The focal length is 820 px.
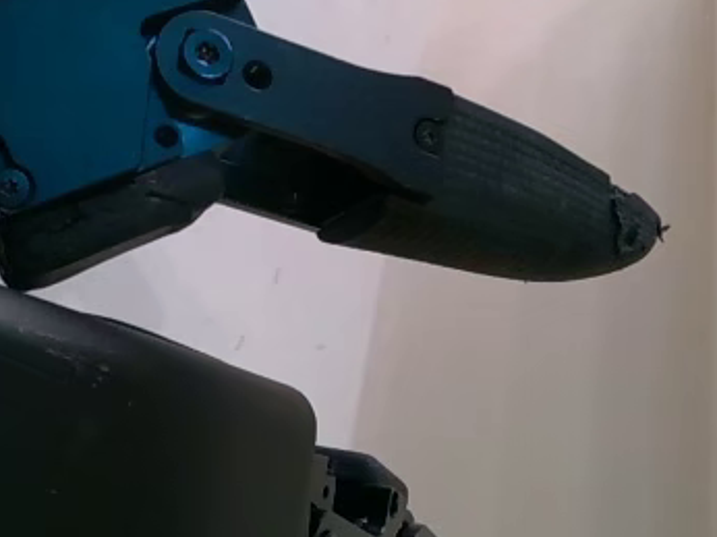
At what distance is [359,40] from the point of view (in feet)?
1.736

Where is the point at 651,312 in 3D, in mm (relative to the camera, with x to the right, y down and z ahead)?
(294, 42, 872)

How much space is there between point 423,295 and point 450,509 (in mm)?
218

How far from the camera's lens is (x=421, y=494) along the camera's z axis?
870 mm

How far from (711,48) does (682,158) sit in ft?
0.425

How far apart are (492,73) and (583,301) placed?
0.274 m

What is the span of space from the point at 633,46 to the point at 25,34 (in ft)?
3.080

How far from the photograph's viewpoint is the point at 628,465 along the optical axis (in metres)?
0.846

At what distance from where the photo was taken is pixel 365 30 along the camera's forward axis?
1.776 feet

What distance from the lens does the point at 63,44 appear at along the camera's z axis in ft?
0.260

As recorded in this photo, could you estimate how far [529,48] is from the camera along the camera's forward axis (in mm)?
941

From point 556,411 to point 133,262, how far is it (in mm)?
642

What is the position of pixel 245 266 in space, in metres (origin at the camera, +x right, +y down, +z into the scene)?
(-0.056, -0.001, 0.402)

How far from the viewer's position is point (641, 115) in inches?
35.89

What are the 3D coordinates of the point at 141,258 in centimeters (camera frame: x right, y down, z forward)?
(-8.6, -0.4, 31.7)

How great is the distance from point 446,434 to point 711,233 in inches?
13.38

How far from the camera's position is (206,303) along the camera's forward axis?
0.369m

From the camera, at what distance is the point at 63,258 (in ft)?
0.264
